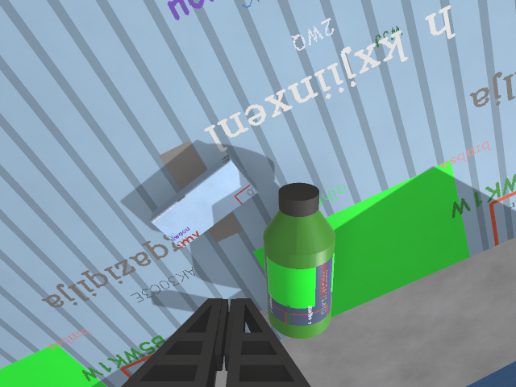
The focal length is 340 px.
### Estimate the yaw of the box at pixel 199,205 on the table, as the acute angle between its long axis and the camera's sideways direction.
37 degrees.

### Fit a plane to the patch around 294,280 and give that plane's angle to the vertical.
70 degrees.

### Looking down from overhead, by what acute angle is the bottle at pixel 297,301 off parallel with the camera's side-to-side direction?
87 degrees.

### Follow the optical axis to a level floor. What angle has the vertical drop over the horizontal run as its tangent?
63 degrees.

